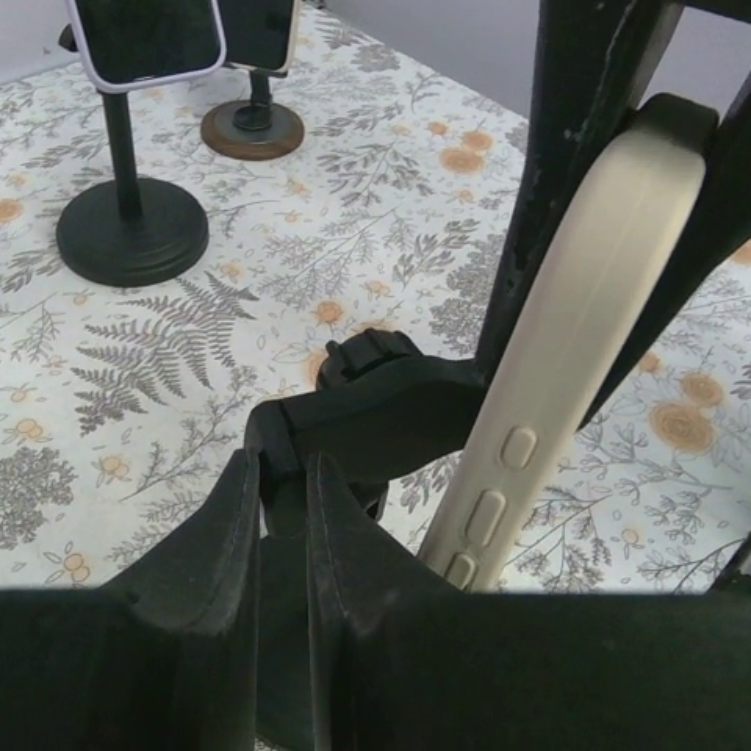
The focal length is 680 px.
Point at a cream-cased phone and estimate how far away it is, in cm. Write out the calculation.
Location: (628, 212)
Endpoints: (520, 316), (611, 362)
Size in the image = sqrt((611 - 520)**2 + (362 - 316)**2) = 102 px
True size ~ 1.3 cm
Depth = focal length * true size / size in the image = 680 * 1.3 / 102 = 8.7 cm
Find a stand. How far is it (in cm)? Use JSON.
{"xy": [251, 129], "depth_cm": 59.9}
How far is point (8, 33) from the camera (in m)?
0.65
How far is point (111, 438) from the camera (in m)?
0.40
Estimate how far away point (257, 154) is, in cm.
58.5
